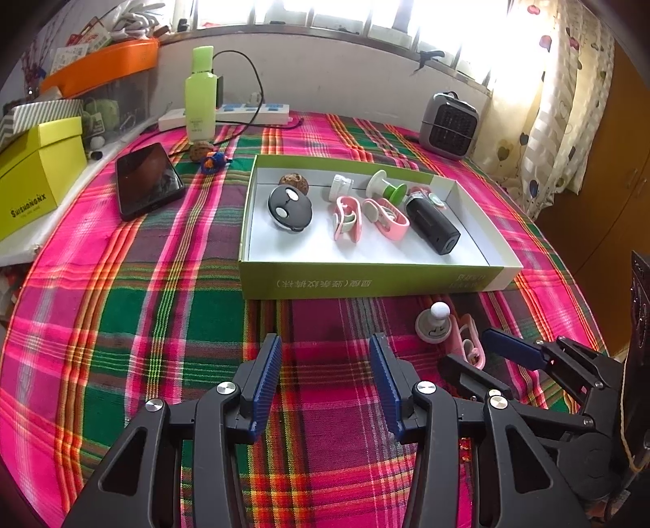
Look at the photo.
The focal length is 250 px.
distance from camera to the spot at pixel <367, 221> ... 23cm.
distance between the spot at pixel <525, 267> and the spot at pixel <313, 476> ... 32cm.
nearer the camera, the spot at pixel <397, 226> or the spot at pixel <313, 476> ... The spot at pixel <313, 476>.
depth to the spot at pixel <220, 251> ... 18cm.
